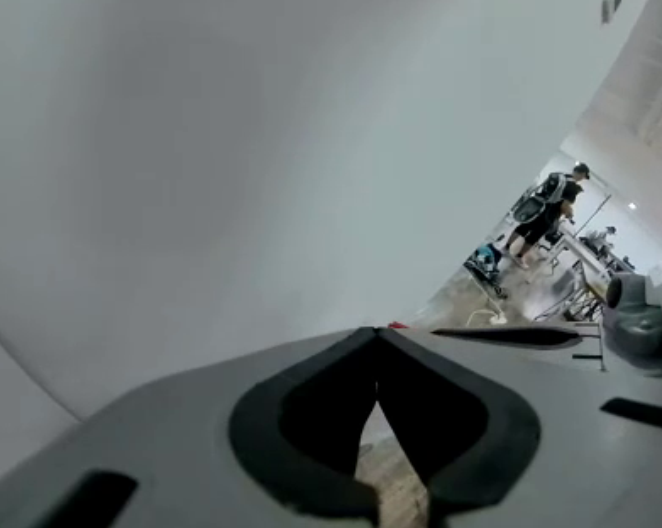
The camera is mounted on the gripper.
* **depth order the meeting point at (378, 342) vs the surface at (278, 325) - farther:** The surface at (278, 325)
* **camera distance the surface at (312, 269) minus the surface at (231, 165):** 7.6 in
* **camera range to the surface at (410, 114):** 9.4 in
